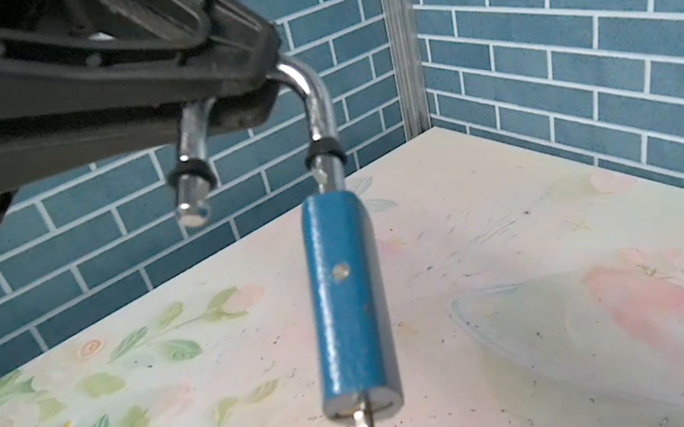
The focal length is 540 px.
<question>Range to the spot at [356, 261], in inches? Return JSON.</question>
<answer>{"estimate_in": 3.6}</answer>
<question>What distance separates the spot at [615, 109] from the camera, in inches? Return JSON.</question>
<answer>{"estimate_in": 23.5}</answer>
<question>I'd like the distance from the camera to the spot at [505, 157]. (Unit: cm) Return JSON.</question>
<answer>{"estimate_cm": 70.6}</answer>
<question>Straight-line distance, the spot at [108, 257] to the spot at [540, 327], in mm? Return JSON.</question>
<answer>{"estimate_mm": 496}</answer>
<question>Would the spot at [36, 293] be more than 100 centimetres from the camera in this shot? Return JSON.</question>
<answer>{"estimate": false}</answer>
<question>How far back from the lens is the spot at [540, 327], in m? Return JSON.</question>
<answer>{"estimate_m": 0.449}</answer>
